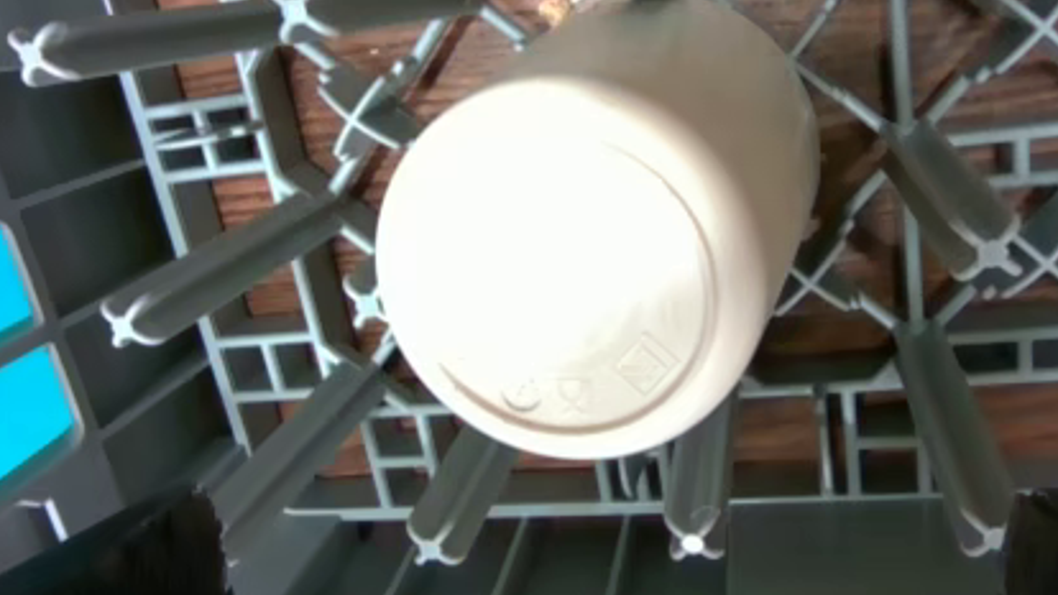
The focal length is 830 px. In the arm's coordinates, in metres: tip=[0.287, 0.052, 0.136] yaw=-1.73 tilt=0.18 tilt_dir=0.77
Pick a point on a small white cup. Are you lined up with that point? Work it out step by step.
Small white cup: at (571, 256)
Where the gripper would land: (635, 429)
Error right in the picture ≈ -0.009 m
Error up in the picture ≈ 0.024 m
Picture right, in the arm's axes = (cos(yaw), sin(yaw)) = (cos(-1.73), sin(-1.73)) = (-0.159, -0.987)
Picture up, in the arm's axes = (-sin(yaw), cos(yaw)) = (0.987, -0.159)
Move = error right × picture right + error up × picture up = -0.009 × (-0.159, -0.987) + 0.024 × (0.987, -0.159) = (0.025, 0.005) m
Goal = tip + move = (0.287, 0.052) + (0.025, 0.005) = (0.312, 0.057) m
Distance to move = √(0.025² + 0.005²) = 0.025 m
Lined up (within 0.02 m)? 0.025 ≥ 0.02, so no
